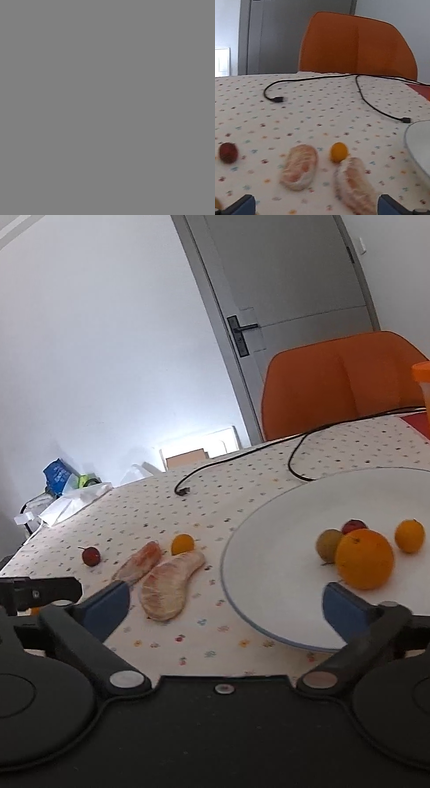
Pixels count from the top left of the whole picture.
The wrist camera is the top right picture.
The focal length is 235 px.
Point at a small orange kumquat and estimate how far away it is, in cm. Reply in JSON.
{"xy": [339, 152], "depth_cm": 29.3}
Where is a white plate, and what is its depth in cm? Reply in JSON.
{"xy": [424, 134], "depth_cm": 34.2}
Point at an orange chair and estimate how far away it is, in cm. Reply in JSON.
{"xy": [357, 49], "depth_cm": 81.8}
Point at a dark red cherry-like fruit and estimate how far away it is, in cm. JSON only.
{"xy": [228, 152], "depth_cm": 26.3}
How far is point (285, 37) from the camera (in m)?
1.613
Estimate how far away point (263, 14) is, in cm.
146.0
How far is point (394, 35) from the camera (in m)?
0.821
